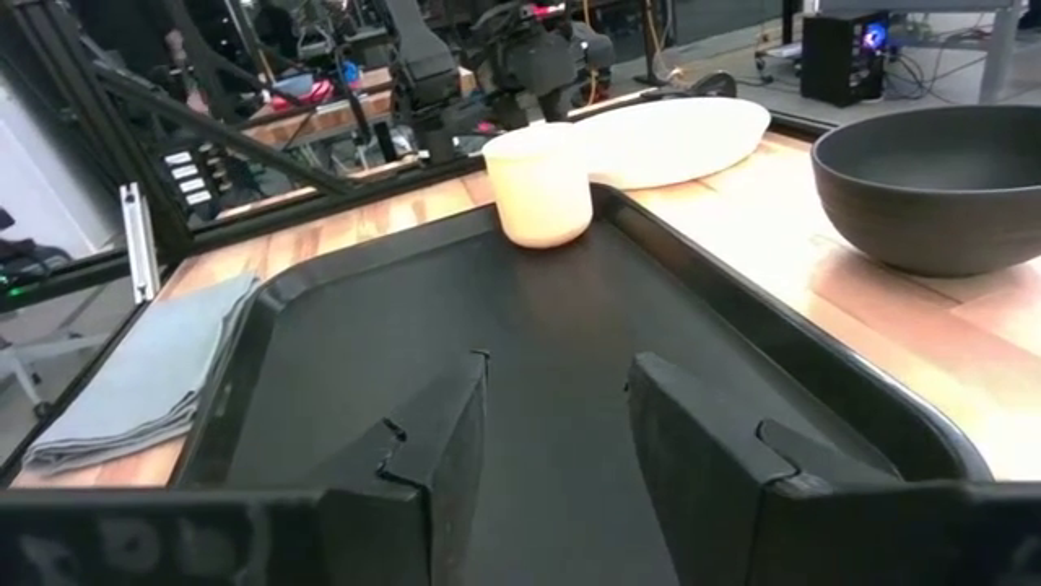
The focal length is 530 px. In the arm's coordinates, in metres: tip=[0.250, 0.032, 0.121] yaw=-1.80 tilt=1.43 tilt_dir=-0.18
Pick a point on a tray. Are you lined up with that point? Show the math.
Tray: pixel (553, 409)
Going straight down, the gripper lands: below the image
Offset right in the image: about -0.029 m
Offset up in the image: about 0.149 m
Image right, in the arm's axes = (cos(yaw), sin(yaw)) = (cos(-1.80), sin(-1.80)) = (-0.227, -0.974)
Image up, in the arm's axes = (-sin(yaw), cos(yaw)) = (0.974, -0.227)
Move = offset right * image right + offset up * image up = -0.029 * (-0.227, -0.974) + 0.149 * (0.974, -0.227) = (0.152, -0.006) m
Target = tip + move = (0.250, 0.032) + (0.152, -0.006) = (0.402, 0.026) m
Distance to move = sqrt(0.152^2 + (-0.006)^2) = 0.152 m
Lined up (within 0.02 m)? 0.152 >= 0.02, so no
